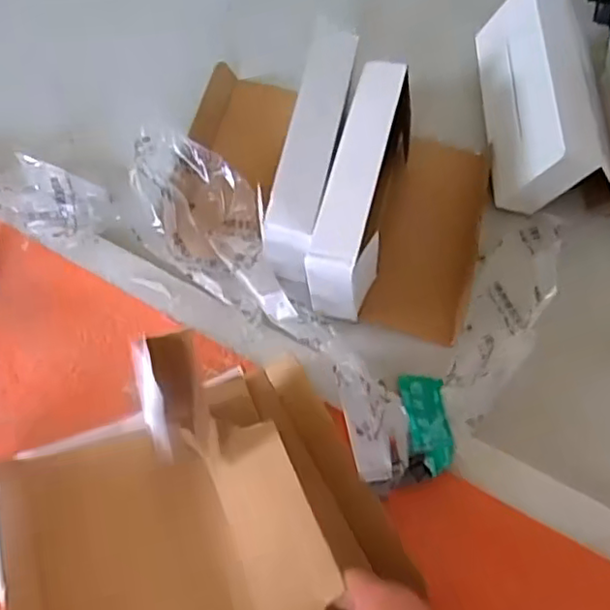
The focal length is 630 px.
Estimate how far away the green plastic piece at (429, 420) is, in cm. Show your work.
Endpoints: (417, 375), (435, 476)
Real size ≈ 8.5 cm
Size in pixels = √((435 − 417)² + (476 − 375)²) = 103 px
Distance = focal length × real size / size in pixels = 630 × 8.5 / 103 = 52.0 cm
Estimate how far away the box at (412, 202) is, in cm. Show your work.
Endpoints: (212, 71), (466, 307)
Real size ≈ 31.1 cm
Size in pixels = √((466 − 212)² + (307 − 71)²) = 347 px
Distance = focal length × real size / size in pixels = 630 × 31.1 / 347 = 56.5 cm
